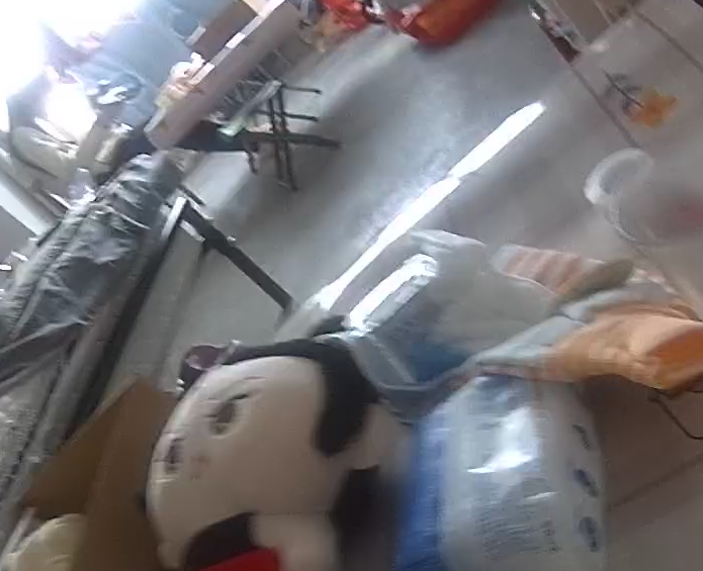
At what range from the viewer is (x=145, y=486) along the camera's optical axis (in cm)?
46.5

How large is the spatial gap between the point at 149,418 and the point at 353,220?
147.2cm

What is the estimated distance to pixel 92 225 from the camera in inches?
55.38

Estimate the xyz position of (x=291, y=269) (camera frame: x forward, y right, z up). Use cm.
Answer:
(204.0, -16.0, 4.5)

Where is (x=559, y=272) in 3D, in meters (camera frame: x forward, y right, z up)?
(0.424, 0.119, 0.010)

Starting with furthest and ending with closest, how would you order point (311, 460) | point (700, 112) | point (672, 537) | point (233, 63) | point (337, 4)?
point (337, 4), point (233, 63), point (700, 112), point (311, 460), point (672, 537)

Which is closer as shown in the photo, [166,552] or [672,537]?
[672,537]

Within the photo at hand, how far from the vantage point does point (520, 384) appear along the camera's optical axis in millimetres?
308

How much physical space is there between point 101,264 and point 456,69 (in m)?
1.331

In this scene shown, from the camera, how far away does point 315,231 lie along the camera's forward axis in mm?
2113

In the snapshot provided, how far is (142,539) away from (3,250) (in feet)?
10.784

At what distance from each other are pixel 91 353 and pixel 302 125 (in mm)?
1868

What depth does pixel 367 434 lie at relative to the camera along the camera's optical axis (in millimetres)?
369

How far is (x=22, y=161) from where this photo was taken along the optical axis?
9.995ft

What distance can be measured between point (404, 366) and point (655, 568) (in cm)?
17.4

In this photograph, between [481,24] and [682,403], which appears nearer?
[682,403]

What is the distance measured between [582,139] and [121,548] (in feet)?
1.306

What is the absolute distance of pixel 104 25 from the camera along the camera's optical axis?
3817 mm

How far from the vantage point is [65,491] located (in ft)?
1.947

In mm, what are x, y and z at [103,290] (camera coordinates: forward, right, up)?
(1268, -428, -1)

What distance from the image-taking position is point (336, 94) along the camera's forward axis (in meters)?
2.992

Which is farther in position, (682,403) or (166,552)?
(166,552)

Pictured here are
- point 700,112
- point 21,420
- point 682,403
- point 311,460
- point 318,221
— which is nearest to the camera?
point 682,403
